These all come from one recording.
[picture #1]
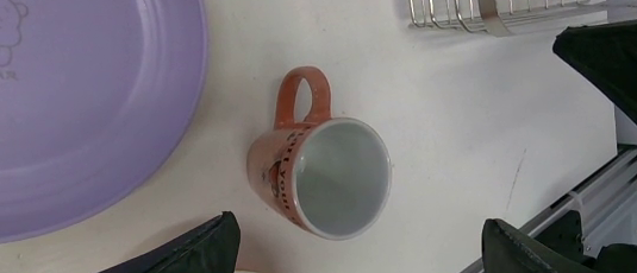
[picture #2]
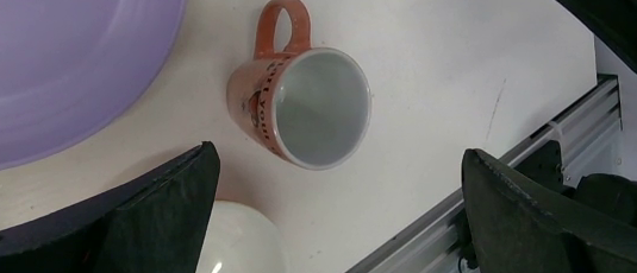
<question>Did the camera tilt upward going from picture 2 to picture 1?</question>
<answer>yes</answer>
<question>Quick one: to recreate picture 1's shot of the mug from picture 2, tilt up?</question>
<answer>yes</answer>
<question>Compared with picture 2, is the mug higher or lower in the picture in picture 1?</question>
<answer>lower</answer>
